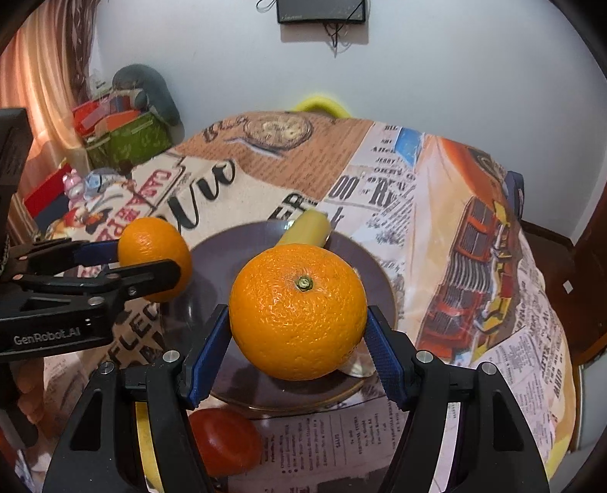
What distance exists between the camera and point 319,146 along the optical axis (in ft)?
1.265

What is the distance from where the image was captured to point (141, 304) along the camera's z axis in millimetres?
185

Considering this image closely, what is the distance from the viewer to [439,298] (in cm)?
18.6

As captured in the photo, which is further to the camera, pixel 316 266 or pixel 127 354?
pixel 127 354

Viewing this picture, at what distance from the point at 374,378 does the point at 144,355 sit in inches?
7.33

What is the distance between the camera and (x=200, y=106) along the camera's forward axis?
1142 millimetres

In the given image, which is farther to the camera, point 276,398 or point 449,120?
point 449,120

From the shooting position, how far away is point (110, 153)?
94.2 centimetres

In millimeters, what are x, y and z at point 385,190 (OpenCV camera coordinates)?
(109, -75, 299)

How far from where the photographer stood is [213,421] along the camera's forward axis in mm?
96

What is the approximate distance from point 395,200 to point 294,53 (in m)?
1.056

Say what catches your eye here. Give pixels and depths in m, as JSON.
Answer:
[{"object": "plate", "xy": [376, 281], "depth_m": 0.201}, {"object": "red tomato", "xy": [223, 441], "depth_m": 0.086}]

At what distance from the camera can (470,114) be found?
81.9cm

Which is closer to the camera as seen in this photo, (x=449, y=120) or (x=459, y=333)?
(x=459, y=333)

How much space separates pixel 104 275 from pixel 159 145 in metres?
1.556

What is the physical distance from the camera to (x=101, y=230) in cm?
23.9

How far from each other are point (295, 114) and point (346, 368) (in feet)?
1.615

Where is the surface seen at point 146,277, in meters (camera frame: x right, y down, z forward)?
(-0.084, 0.016, 0.106)
